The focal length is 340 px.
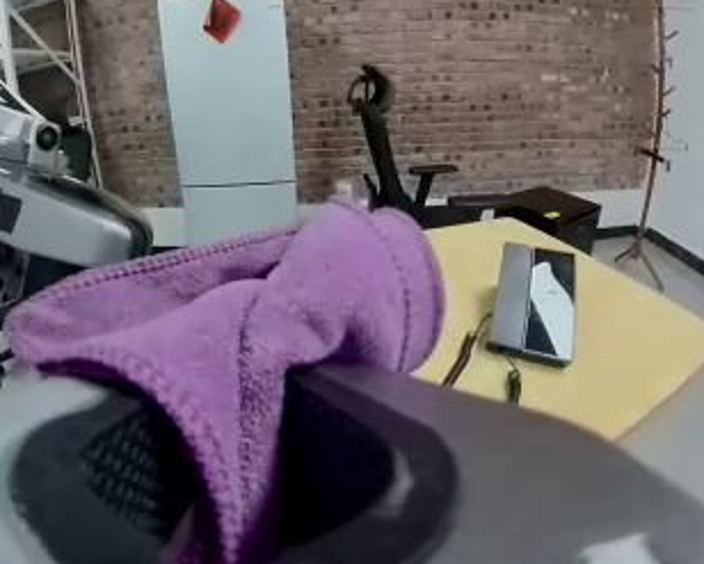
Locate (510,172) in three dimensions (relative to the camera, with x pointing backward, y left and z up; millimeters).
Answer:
(-2049, -978, 605)

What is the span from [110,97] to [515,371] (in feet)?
7.246

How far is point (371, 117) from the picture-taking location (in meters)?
1.079

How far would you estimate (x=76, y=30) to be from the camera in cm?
115.8

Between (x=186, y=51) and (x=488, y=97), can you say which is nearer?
(x=186, y=51)

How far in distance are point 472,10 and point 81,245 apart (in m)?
2.157

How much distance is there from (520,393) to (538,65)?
6.771ft

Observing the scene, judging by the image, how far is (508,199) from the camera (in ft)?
3.869

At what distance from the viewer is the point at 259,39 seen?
1027 mm

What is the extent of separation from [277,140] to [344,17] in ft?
2.902

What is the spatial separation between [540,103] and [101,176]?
2745mm

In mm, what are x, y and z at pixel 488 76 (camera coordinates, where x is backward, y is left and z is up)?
(-1748, -822, 1073)

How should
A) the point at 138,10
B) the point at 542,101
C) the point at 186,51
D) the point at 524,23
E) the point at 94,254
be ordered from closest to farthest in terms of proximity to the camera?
the point at 94,254
the point at 186,51
the point at 138,10
the point at 524,23
the point at 542,101

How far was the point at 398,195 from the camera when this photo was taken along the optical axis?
1.248 metres

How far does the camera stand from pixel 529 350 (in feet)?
1.533

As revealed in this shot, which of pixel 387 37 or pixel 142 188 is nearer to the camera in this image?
pixel 387 37

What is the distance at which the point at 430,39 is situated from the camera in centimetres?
160.9

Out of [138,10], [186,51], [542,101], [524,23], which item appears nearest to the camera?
[186,51]

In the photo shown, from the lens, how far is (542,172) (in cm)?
207.5

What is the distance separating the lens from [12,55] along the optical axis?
797 millimetres

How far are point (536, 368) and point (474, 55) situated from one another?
1.834 metres

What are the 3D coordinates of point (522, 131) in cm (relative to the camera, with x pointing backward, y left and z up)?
(-193.1, -104.2, 81.3)

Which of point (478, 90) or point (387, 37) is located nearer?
point (387, 37)
